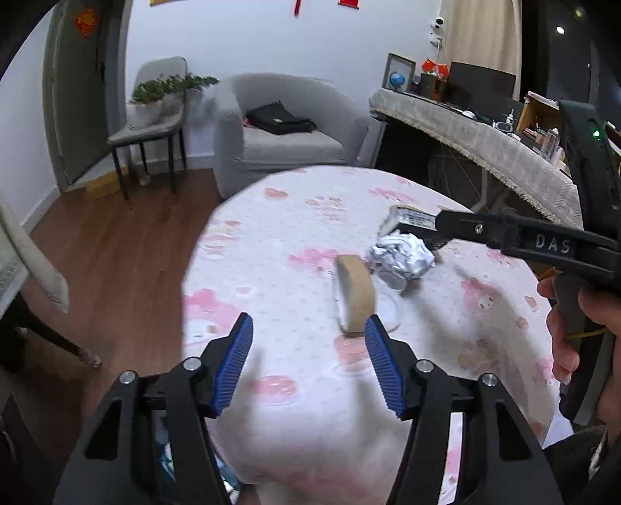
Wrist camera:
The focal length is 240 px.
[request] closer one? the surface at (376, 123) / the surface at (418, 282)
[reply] surface at (418, 282)
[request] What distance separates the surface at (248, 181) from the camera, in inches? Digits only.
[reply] 39.3
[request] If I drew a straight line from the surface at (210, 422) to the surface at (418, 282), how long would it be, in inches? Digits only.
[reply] 8.4
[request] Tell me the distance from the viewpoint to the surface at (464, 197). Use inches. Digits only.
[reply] 50.6
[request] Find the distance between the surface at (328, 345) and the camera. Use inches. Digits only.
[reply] 6.3
